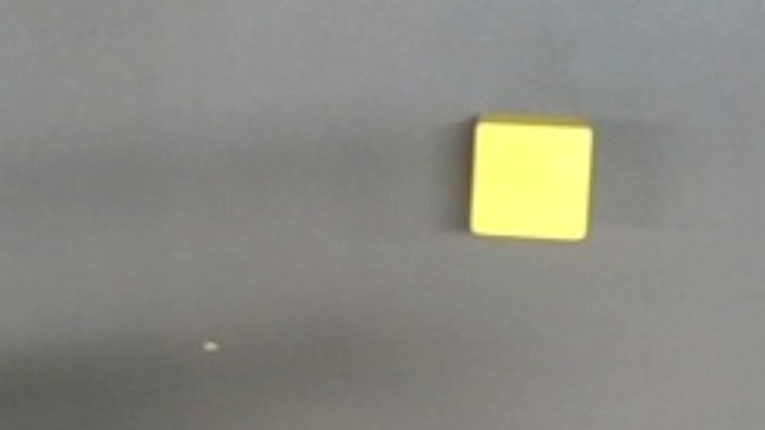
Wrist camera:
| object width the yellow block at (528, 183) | 5.4 cm. |
